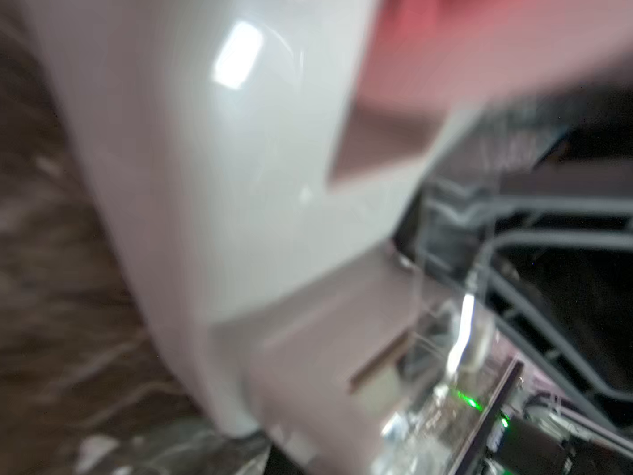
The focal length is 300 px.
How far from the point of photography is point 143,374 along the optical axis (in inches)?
2.27

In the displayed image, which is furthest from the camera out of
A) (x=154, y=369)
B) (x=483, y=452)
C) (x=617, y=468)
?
(x=483, y=452)

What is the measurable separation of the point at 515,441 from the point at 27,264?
49.2 cm

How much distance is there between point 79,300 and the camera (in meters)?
0.047

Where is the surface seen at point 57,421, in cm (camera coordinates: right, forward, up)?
(-4.5, 4.9, -3.0)

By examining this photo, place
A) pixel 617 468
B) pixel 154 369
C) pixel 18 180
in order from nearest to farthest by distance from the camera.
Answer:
pixel 18 180
pixel 154 369
pixel 617 468

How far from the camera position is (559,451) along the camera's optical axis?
1.159ft

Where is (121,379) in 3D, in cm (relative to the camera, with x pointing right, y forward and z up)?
(-3.8, 5.5, -2.6)

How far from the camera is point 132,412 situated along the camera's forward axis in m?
0.058

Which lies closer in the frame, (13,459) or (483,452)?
(13,459)

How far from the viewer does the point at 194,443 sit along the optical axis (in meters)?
0.071

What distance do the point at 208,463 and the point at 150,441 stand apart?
2.1cm

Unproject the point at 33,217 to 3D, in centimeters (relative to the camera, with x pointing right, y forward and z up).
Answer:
(-4.1, 4.1, 0.3)

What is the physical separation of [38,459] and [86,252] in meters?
0.036

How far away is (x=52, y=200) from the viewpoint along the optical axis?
0.042 metres

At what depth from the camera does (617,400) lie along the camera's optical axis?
0.235 ft

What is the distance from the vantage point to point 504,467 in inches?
14.56

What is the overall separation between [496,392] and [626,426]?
1.344ft

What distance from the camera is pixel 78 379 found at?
5.0 cm

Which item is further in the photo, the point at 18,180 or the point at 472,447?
the point at 472,447

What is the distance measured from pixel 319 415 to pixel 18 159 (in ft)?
0.173

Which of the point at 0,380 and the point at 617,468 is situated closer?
the point at 0,380
